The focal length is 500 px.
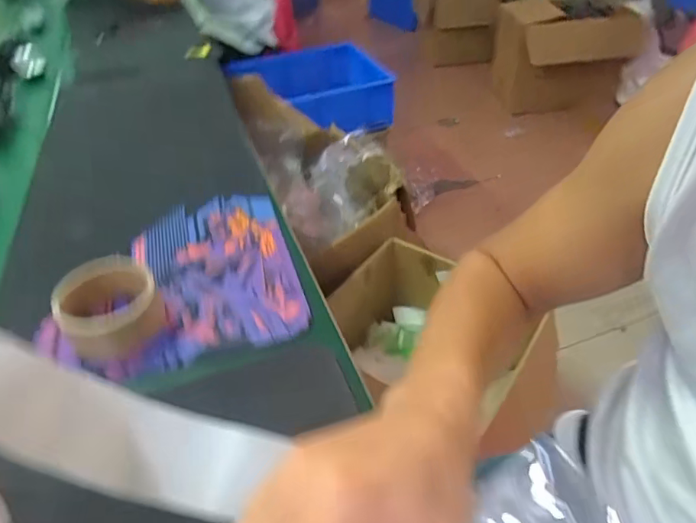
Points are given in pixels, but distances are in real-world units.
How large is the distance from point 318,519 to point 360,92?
49.27 inches

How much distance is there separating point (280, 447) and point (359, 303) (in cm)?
79.2

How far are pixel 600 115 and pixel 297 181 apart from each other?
1602 mm

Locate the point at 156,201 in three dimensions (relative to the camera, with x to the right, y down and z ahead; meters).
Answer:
(-0.491, -0.154, 1.280)

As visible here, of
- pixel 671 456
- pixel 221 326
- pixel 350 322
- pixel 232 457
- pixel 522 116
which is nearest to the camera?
pixel 232 457

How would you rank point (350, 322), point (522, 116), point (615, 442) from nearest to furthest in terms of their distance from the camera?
1. point (615, 442)
2. point (350, 322)
3. point (522, 116)

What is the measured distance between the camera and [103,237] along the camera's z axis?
1233 millimetres

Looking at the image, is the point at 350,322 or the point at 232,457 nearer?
the point at 232,457

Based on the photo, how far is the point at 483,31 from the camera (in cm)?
249.9

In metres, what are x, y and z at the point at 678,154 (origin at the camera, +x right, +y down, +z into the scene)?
(0.164, -0.053, 0.248)

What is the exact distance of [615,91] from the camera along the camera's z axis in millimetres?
2068

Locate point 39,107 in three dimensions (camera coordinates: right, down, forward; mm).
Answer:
(-628, -313, 1016)

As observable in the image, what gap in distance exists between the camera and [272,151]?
3.593 feet

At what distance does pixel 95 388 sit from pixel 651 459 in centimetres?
37.9

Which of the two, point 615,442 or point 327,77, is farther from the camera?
point 327,77

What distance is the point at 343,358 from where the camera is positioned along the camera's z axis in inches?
17.61

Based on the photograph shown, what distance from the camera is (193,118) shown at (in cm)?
118.9

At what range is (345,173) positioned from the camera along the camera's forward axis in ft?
3.796

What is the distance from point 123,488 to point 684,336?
0.986 feet

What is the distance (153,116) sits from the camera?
113.3 centimetres

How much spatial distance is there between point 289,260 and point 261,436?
28.8 centimetres

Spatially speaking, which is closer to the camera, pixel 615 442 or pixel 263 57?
pixel 615 442

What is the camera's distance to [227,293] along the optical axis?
19.80 inches
